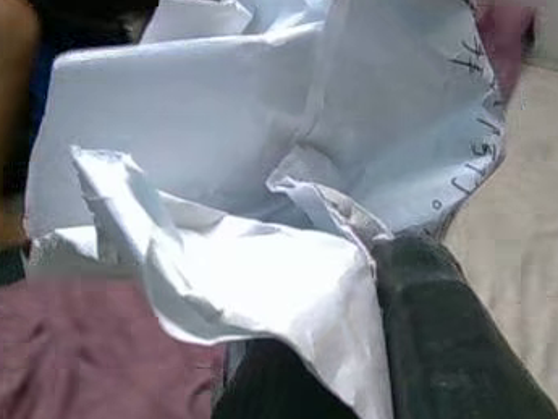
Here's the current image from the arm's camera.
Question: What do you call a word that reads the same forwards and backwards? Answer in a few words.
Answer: A palindrome

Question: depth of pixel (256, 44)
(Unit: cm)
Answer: 9.9 cm.

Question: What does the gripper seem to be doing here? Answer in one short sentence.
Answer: It seems to be gripping or handling a crumpled sheet.

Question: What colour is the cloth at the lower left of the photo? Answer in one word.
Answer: Maroon

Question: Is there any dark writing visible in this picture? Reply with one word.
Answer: Yes

